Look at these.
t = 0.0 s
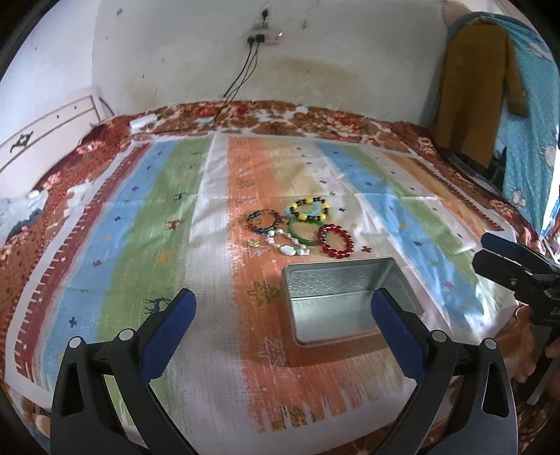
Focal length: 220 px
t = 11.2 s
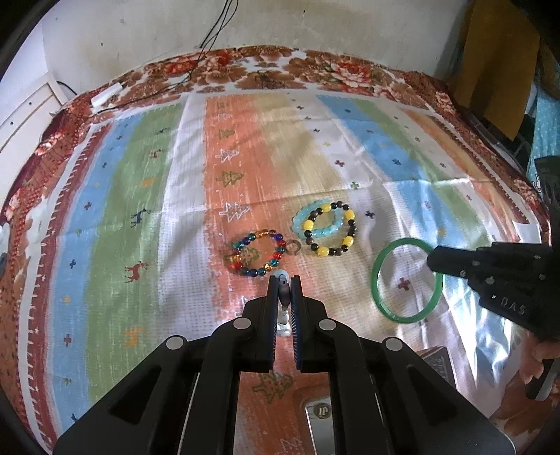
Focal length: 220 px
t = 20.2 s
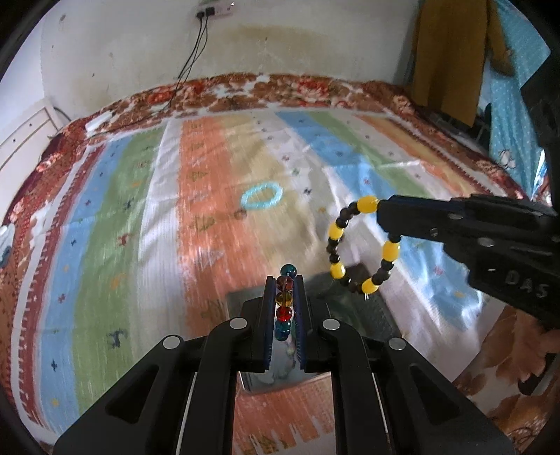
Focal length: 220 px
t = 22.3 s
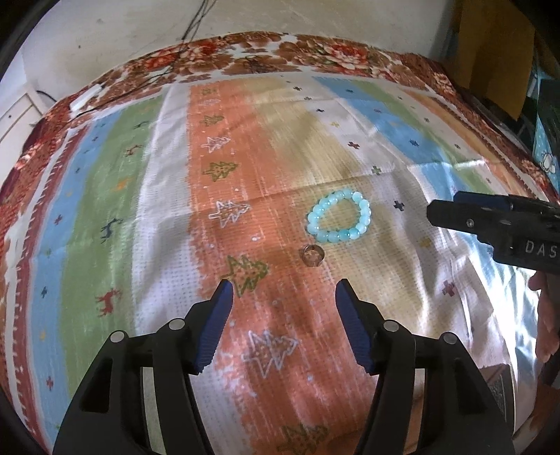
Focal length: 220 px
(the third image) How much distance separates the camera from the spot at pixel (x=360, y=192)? 0.401 m
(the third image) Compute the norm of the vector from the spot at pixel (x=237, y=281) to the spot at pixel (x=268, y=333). 0.192 m
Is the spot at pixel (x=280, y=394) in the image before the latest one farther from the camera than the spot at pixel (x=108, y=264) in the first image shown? No
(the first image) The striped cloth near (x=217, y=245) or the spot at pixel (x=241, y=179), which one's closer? The striped cloth near (x=217, y=245)
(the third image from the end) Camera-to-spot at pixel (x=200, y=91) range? 0.521 m
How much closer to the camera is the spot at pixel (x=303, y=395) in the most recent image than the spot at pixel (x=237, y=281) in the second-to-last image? 0.135 m
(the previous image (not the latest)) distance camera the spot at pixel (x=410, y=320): 0.222 m
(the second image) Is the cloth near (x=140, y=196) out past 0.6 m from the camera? No
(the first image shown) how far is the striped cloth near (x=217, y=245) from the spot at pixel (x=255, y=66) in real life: 1.000 m
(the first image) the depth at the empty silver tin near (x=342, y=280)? 0.255 m
